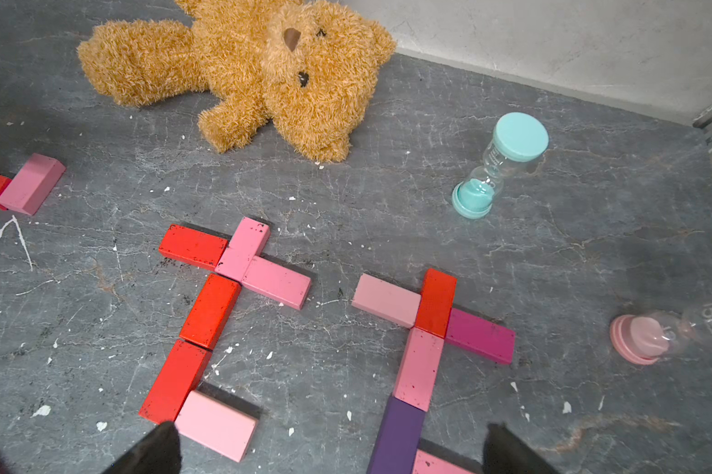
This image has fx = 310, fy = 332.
[INFO] claw tip to the light pink block @ (210,422) distance: 7.6 inches.
[INFO] fingertip-to-purple block @ (390,470) lateral offset: Right: 1.6 inches.
[INFO] EE-frame vertical error the purple block @ (390,470): Down: 6.0 inches.
